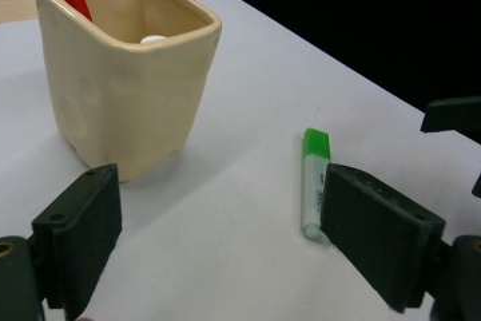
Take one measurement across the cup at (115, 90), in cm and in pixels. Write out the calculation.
Real span ~ 9.8 cm
Endpoints: (50, 90), (202, 90)
Apparent span = 202 - 50 = 152 px
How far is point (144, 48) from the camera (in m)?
0.133
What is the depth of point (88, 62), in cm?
14.3
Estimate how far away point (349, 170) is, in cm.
9.1
